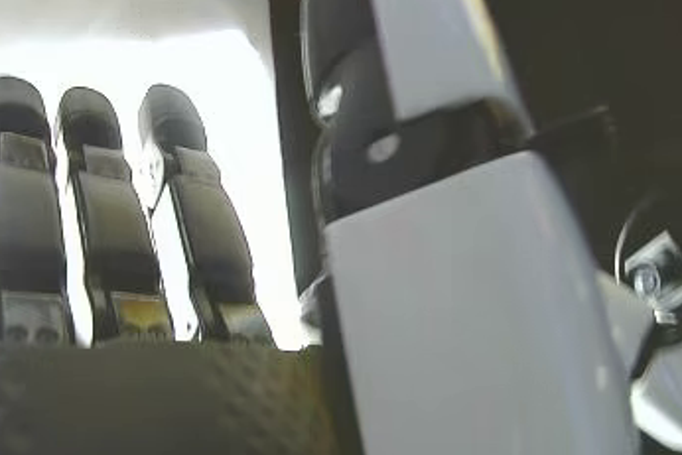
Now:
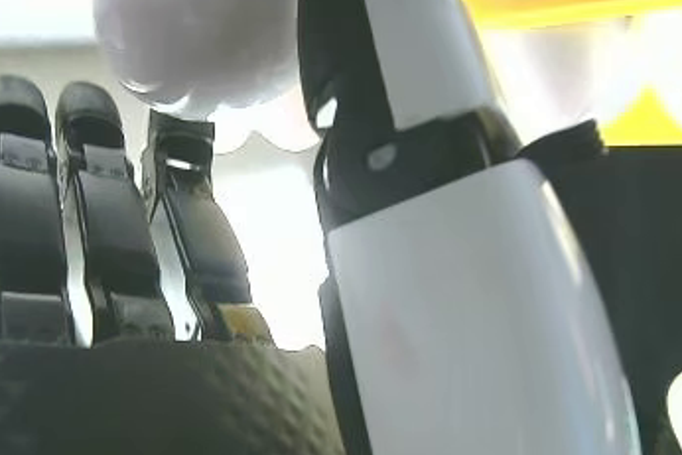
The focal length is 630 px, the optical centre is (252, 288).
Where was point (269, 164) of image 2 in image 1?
[212, 22]
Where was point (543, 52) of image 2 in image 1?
out of view
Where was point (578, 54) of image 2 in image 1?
out of view
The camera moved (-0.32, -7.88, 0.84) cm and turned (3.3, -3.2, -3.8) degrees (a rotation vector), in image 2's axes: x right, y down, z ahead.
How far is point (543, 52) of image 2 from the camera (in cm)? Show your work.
Same point in image 1: out of view, so can't triangulate
Depth ~ 16.5 cm
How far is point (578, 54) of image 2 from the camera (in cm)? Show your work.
Same point in image 1: out of view, so can't triangulate
Depth ~ 16.5 cm
